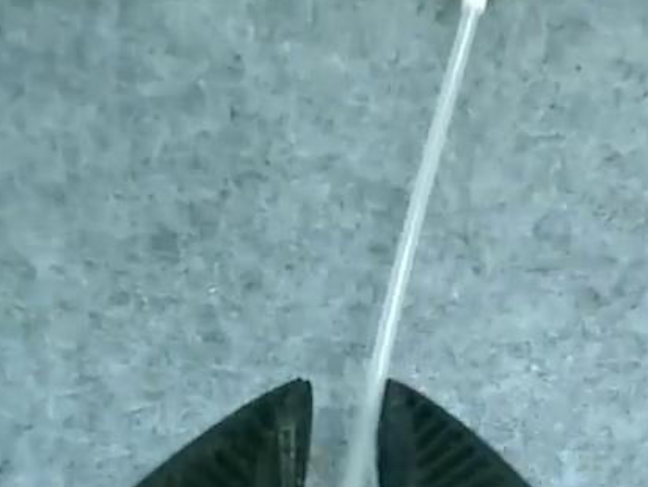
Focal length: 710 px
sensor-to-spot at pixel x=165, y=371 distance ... 13.9 centimeters
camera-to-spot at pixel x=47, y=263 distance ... 13.9 centimeters
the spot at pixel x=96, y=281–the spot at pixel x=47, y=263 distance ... 1.0 centimeters
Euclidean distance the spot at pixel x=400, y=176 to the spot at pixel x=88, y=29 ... 6.5 centimeters
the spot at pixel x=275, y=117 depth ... 13.8 centimeters
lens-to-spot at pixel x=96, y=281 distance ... 13.9 centimeters
